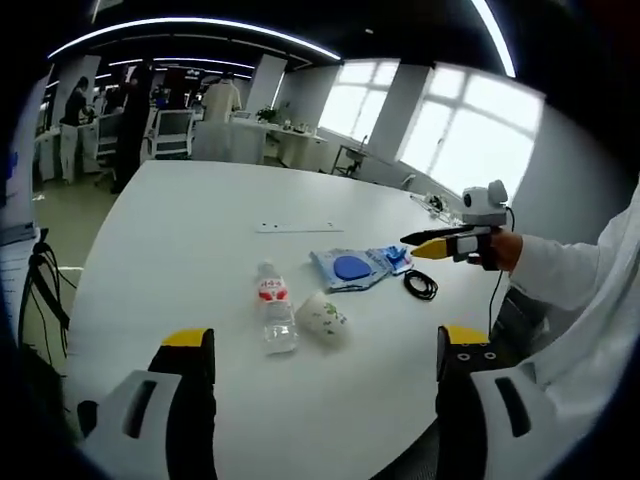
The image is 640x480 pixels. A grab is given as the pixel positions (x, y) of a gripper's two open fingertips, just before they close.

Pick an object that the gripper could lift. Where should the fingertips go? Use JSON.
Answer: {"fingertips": [[251, 288], [295, 316]]}

